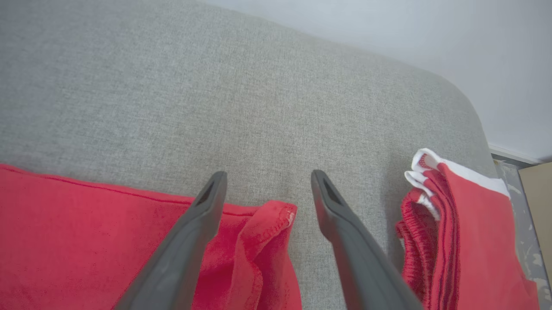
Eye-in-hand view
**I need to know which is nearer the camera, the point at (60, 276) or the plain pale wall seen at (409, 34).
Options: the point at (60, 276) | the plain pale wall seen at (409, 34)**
the point at (60, 276)

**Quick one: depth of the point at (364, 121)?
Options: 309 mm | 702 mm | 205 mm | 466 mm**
205 mm

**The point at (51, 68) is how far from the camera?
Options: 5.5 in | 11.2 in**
5.5 in

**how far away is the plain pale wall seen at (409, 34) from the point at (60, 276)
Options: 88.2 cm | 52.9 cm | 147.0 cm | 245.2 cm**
52.9 cm

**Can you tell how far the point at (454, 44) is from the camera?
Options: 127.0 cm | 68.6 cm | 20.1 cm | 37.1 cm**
37.1 cm

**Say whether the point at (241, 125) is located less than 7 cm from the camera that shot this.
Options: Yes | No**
No

